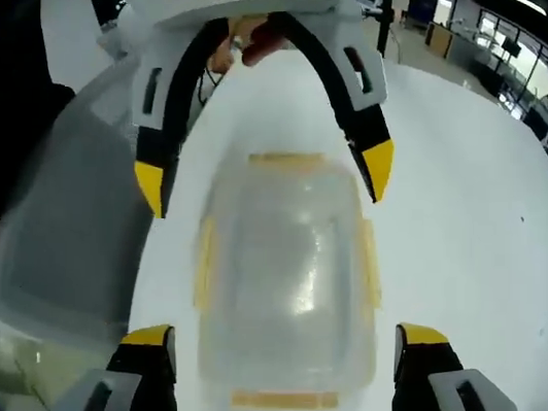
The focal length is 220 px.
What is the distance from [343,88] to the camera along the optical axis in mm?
92

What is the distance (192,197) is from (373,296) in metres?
0.232

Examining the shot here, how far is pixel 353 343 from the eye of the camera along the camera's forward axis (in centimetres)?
15.9

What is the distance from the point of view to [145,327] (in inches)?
7.10

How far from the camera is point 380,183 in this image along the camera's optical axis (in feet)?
0.394

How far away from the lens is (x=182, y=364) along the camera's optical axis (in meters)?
0.159

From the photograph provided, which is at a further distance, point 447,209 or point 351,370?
point 447,209

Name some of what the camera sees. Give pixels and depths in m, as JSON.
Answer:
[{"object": "container", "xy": [287, 280], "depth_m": 0.197}]

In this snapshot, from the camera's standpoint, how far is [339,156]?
270mm

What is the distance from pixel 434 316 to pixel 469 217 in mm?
151

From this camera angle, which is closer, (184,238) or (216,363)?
(216,363)

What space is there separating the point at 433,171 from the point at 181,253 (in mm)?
346

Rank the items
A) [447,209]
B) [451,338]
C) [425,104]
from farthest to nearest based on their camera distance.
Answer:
[425,104] → [447,209] → [451,338]

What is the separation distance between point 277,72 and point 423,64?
9.742ft

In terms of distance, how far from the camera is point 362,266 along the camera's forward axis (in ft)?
0.644

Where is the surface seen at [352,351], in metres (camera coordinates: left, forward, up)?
(-0.071, 0.155, -0.131)

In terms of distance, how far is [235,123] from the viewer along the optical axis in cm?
32.4

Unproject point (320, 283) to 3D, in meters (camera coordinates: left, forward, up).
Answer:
(-0.044, 0.192, -0.073)
